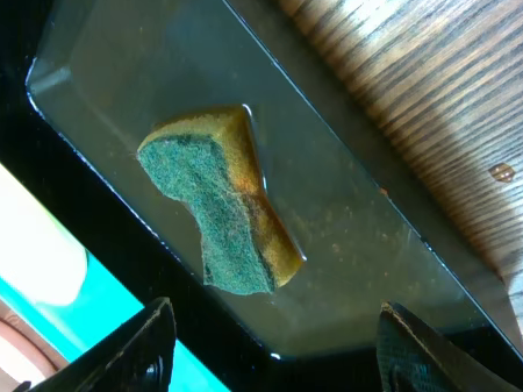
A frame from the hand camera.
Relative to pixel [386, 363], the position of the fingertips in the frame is higher.
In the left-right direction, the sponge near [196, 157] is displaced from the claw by 3.4 cm left.
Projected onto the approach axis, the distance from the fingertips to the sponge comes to 8.1 cm.
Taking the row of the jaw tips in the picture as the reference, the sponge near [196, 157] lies above it.
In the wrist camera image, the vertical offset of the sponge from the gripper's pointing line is 1.3 cm up.
